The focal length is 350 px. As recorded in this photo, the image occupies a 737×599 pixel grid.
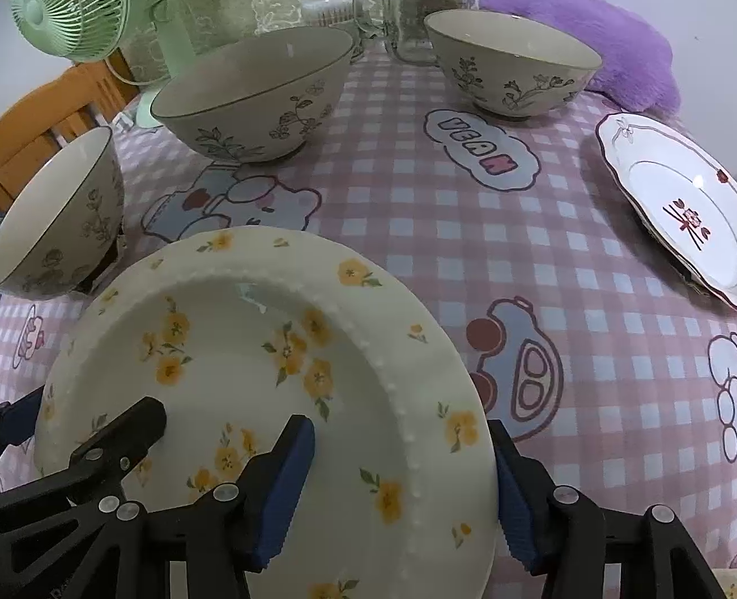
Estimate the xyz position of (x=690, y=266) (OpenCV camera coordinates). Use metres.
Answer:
(0.157, -0.022, 0.117)

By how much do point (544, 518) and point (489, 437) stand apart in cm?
3.3

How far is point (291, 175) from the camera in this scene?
207mm

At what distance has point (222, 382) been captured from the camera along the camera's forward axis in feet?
0.45

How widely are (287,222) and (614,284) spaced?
179 millimetres

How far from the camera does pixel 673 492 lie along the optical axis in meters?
0.09

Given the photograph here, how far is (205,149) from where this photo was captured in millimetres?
170

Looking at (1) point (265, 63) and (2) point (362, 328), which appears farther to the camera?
(1) point (265, 63)

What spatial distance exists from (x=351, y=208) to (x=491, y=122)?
13.4 centimetres

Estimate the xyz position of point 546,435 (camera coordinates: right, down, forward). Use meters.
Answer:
(0.072, 0.054, 0.120)

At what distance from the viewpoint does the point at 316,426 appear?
121mm

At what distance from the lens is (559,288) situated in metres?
0.15

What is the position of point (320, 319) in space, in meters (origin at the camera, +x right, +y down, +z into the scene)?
(-0.017, 0.007, 0.120)

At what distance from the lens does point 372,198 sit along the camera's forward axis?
18.9cm

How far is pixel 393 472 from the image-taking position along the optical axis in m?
0.10

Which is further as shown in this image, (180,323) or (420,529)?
(180,323)

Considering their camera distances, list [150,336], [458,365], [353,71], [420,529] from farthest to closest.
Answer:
[353,71], [150,336], [458,365], [420,529]

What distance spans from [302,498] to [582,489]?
11.2 cm

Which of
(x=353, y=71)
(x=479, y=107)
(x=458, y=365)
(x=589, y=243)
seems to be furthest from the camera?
(x=353, y=71)

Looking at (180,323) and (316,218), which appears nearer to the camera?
(180,323)

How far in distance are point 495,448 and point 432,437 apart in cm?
2.0

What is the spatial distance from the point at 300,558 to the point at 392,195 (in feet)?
0.59

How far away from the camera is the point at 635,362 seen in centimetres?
12.9
